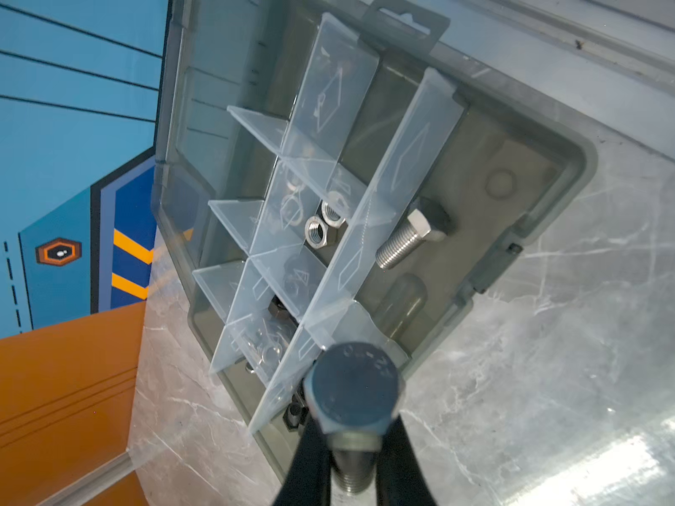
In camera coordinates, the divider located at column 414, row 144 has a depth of 0.136 m.
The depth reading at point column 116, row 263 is 0.466 m.
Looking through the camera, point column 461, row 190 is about 0.160 m away.
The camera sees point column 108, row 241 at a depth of 0.436 m.
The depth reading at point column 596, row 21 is 0.125 m.
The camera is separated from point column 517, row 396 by 0.160 m.
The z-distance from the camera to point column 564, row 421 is 0.147 m.
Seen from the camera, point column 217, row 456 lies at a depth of 0.452 m.
